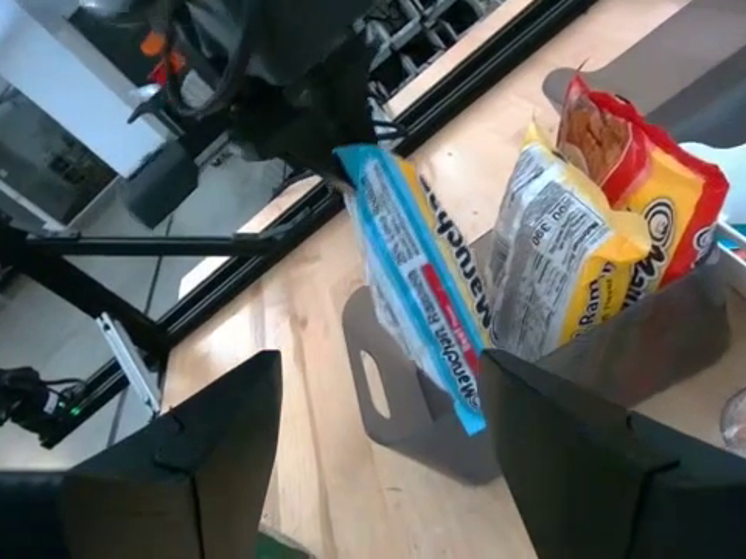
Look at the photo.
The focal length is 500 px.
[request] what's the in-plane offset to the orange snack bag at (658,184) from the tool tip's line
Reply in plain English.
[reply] 13.2 centimetres to the right and 2.0 centimetres up to line up with the orange snack bag at (658,184).
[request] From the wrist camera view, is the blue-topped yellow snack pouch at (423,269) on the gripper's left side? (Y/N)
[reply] N.
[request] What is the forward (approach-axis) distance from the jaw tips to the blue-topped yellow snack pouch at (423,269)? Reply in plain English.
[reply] Estimated 11.8 centimetres.
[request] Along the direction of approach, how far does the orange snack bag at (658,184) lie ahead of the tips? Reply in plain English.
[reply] It's 12.3 centimetres.
